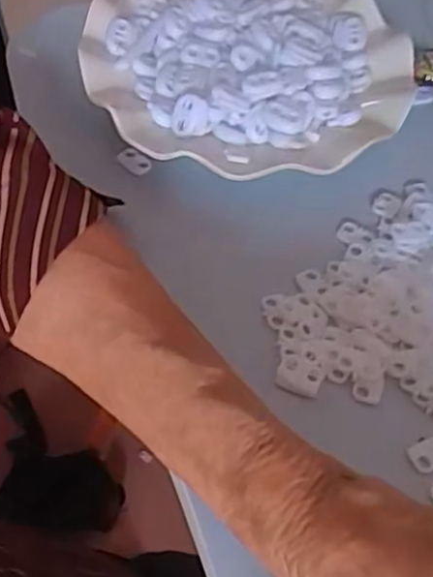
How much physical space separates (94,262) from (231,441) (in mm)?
88

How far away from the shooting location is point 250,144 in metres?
0.358

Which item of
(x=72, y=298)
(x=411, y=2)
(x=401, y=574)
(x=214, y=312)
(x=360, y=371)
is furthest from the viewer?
(x=411, y=2)

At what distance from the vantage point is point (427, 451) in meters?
0.278

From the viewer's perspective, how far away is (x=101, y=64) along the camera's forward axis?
1.216ft

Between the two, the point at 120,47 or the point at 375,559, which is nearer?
the point at 375,559

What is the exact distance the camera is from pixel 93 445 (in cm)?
96.5

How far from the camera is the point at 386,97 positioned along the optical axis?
0.378m

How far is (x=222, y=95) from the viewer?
1.145 ft

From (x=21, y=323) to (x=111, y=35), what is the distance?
0.191m

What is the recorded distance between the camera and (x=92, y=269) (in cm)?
25.8

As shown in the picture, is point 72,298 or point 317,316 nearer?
point 72,298

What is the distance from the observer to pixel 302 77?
0.363 m

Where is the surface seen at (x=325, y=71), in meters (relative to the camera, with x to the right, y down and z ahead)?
(0.058, -0.115, 0.369)

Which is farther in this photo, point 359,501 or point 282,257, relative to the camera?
point 282,257

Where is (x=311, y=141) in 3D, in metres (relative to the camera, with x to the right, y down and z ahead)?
(0.048, -0.075, 0.355)

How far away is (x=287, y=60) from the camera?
368mm

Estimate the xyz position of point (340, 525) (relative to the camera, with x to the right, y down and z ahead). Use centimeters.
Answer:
(3.4, 6.5, 19.0)

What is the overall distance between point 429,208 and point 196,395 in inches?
7.23

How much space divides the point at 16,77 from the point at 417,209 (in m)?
0.253

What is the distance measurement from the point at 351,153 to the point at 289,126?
3.4 cm

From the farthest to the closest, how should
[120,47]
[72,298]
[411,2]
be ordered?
1. [411,2]
2. [120,47]
3. [72,298]

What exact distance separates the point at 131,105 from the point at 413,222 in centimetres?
15.5
